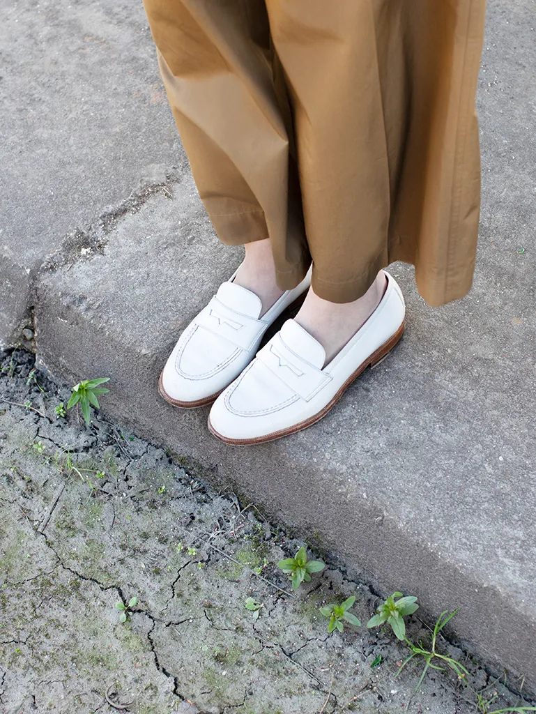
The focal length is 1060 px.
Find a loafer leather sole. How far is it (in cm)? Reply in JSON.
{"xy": [328, 406], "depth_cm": 111.4}
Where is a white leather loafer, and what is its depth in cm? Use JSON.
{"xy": [301, 377], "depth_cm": 109.8}
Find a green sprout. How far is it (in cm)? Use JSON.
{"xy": [394, 613], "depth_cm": 104.8}
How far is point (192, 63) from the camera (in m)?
0.970
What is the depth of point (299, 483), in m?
1.112
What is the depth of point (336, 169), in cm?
95.0
